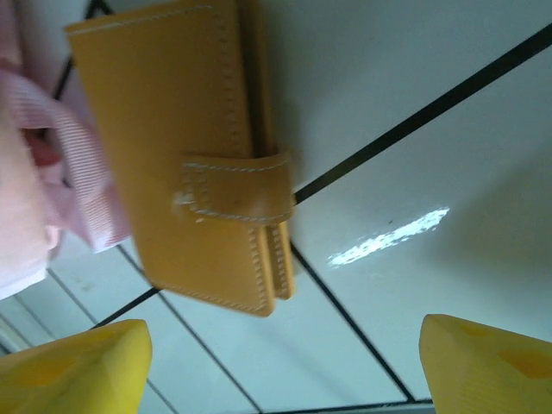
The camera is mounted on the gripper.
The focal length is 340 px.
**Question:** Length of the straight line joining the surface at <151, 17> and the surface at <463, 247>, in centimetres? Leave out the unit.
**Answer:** 11.1

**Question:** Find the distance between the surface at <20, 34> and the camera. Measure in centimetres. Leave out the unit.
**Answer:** 14.6

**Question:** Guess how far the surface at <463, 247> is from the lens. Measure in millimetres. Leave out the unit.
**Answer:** 99

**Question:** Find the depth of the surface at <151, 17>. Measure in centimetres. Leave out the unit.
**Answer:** 9.4

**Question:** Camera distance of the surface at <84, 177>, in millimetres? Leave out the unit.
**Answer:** 144

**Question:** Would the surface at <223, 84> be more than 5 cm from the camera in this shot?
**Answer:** Yes

